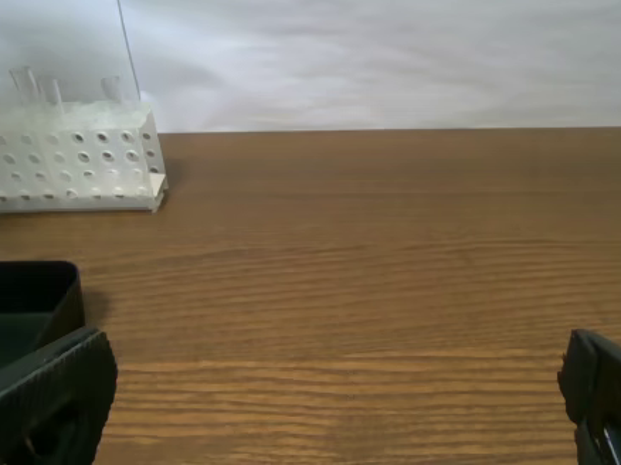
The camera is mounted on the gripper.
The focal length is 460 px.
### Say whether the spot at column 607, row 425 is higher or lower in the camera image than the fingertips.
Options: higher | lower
lower

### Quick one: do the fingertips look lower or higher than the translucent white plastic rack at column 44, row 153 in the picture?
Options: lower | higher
lower

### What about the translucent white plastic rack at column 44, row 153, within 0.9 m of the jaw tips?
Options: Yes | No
Yes

